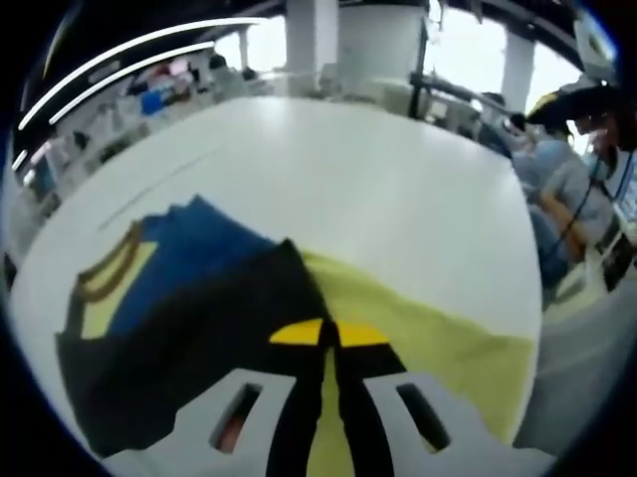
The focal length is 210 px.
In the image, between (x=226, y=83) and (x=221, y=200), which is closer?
(x=221, y=200)

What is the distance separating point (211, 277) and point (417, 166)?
0.310 metres

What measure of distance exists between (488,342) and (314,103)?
0.727 metres

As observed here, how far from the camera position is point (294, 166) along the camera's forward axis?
0.288 meters

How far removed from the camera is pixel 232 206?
22.6 centimetres

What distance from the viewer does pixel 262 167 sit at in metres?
0.289

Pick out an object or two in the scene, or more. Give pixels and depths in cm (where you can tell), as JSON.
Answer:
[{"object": "seated person", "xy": [572, 179]}, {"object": "yellow template sheet", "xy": [438, 338], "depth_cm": 12.4}, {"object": "navy garment", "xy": [189, 268], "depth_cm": 15.8}, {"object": "white table", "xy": [348, 169], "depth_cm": 28.2}]

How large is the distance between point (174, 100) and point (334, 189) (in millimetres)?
2387

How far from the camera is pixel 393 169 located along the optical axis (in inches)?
11.31

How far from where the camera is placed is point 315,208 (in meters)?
0.224

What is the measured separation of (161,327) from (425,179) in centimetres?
34.7

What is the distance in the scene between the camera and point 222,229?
19.1 cm

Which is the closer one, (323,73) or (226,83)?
(226,83)

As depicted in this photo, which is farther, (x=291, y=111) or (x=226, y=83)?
(x=226, y=83)

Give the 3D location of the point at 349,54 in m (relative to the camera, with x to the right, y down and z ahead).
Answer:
(0.501, -3.907, 3.360)

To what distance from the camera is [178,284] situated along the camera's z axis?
14.5cm

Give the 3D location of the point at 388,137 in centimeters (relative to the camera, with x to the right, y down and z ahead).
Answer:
(12.3, -19.2, 38.0)

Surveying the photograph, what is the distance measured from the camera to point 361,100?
403.0 cm
